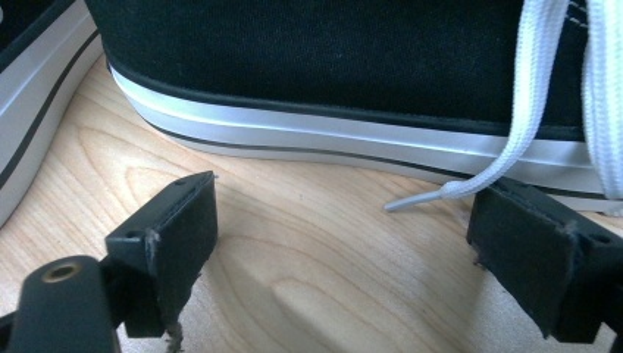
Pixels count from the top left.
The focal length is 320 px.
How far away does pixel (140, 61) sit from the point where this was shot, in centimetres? 8.4 cm.
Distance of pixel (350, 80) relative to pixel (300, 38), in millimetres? 15 mm.
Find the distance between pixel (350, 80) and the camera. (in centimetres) 7.8 cm.
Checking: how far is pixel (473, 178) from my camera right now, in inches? 3.0 in.
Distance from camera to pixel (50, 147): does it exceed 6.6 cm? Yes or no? Yes.
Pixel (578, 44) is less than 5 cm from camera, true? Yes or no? No.
